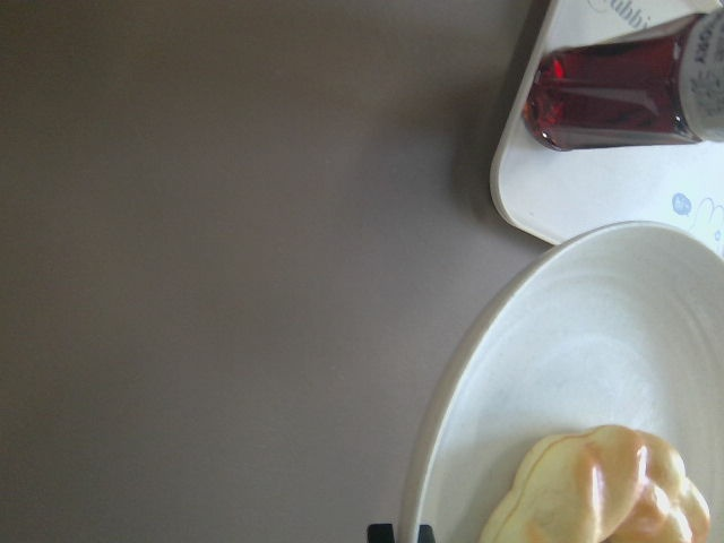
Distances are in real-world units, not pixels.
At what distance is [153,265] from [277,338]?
0.238 ft

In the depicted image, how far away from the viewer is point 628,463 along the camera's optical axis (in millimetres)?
174

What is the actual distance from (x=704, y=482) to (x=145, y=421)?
9.97 inches

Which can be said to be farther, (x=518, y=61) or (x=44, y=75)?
(x=518, y=61)

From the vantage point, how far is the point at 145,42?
226mm

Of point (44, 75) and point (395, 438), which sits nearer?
point (44, 75)

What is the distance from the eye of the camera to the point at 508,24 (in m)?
0.32

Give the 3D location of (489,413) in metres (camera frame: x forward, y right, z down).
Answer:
(0.181, 0.044, 0.048)

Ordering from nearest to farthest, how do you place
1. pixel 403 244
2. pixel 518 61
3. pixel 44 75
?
1. pixel 44 75
2. pixel 403 244
3. pixel 518 61

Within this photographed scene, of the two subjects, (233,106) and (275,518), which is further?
(275,518)

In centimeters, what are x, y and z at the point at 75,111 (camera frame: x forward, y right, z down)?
(21.7, -11.9, -6.8)

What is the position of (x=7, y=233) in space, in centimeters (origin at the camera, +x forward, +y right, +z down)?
(21.2, -14.4, -1.7)

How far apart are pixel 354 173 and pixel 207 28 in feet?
0.32

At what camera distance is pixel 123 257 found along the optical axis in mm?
235

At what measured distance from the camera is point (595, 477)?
0.17 meters

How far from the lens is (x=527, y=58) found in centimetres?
32.8

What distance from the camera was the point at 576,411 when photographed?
0.20 meters

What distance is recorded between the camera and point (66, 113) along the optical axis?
0.22m

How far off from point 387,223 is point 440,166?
0.157 ft

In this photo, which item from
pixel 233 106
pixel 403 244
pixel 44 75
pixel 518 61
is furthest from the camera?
pixel 518 61

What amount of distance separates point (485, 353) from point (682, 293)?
0.10m

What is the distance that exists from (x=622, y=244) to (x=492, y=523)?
0.11 meters

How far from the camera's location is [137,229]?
0.772 ft
